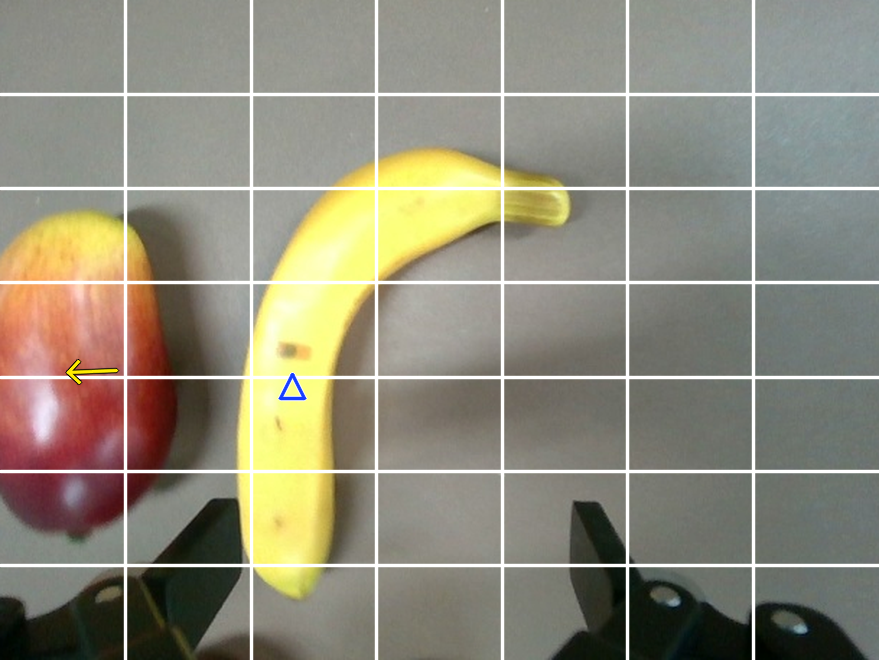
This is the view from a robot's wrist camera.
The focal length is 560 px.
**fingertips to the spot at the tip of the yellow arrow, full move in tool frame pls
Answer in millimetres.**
117 mm left; 42 mm up; 28 mm forward

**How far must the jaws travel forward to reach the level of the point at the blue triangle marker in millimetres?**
35 mm

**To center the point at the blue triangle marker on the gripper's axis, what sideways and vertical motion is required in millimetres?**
42 mm left; 36 mm up

